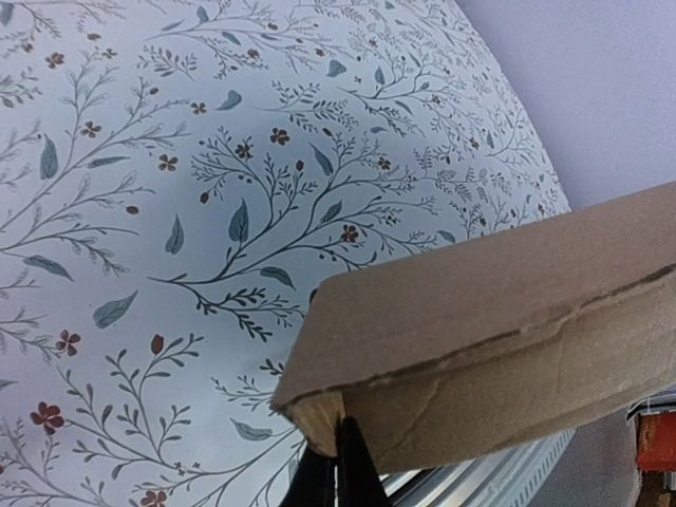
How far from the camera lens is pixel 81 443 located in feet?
0.481

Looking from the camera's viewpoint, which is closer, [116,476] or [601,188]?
[116,476]

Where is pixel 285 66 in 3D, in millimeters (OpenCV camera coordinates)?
(-46, -170, 306)

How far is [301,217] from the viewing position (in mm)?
266

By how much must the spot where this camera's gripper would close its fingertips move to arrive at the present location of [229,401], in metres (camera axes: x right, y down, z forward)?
(-0.064, 0.041, 0.107)

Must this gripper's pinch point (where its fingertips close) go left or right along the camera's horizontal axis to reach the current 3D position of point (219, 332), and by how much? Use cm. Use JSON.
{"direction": "left", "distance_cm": 7.1}

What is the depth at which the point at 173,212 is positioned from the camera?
217mm

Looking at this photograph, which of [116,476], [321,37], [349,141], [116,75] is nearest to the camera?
[116,476]

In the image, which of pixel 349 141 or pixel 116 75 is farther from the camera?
pixel 349 141

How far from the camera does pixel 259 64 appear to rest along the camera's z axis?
11.42 inches

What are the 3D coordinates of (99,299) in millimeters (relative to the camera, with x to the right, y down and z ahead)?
(-136, 30, 178)

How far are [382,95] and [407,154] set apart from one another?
0.244 ft

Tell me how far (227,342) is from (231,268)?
0.048 metres

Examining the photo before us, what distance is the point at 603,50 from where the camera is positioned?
47.2cm

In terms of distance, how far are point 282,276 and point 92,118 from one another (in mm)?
177

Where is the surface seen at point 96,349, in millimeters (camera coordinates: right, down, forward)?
(-135, 57, 169)

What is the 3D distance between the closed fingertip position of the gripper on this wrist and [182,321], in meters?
0.142

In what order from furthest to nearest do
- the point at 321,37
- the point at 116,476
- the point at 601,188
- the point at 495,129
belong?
the point at 601,188 > the point at 495,129 > the point at 321,37 > the point at 116,476

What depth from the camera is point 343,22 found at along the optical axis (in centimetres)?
37.7

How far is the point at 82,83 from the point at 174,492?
0.926 ft

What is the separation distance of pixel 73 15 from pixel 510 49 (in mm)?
763

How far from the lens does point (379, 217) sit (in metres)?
0.306

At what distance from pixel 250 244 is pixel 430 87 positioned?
329 millimetres

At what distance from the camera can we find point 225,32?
283 mm

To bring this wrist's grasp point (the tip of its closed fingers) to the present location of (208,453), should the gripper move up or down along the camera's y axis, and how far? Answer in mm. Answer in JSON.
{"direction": "down", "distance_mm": 70}

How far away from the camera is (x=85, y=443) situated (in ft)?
0.484

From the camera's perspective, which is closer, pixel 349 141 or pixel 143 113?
pixel 143 113
